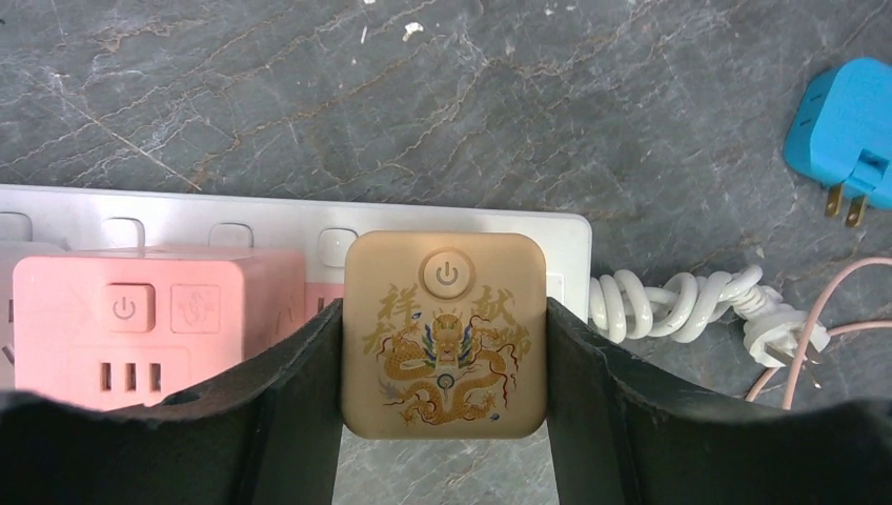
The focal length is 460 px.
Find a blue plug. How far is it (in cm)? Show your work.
Pixel: (837, 147)
Endpoints: (837, 67), (837, 214)
Size in pixels = 214 - 67 = 147 px
True size ≈ 6.6 cm
Depth = focal length × true size / size in pixels = 460 × 6.6 / 147 = 20.7 cm
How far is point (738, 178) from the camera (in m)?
0.22
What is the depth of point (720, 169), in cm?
22.0
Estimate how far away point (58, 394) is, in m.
0.12
